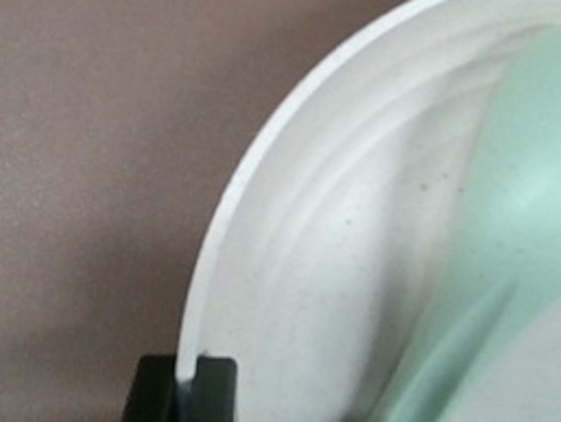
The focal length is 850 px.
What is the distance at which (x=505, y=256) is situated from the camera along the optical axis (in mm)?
194

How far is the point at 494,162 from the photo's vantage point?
0.197 m

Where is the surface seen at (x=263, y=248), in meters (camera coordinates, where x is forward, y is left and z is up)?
(0.186, 0.004, -0.008)

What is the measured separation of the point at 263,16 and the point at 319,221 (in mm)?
49

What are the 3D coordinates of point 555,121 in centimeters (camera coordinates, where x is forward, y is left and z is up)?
(19.5, -6.2, 2.1)

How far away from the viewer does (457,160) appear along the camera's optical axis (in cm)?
20.2

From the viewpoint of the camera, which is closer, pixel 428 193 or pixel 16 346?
pixel 16 346

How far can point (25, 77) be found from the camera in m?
0.183

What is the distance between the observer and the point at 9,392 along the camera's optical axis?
17.9cm

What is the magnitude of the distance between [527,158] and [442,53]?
0.031 metres

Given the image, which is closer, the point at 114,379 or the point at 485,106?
the point at 114,379

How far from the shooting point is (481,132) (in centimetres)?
20.2

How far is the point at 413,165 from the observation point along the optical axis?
20.0cm

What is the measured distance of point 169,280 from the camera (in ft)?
0.608

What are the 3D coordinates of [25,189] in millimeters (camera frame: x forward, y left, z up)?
(182, 56, 5)

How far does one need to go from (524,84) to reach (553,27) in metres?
0.016

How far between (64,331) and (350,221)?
0.068 m

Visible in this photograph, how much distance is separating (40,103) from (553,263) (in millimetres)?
120

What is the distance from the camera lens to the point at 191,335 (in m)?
0.154

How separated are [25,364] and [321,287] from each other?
66 millimetres
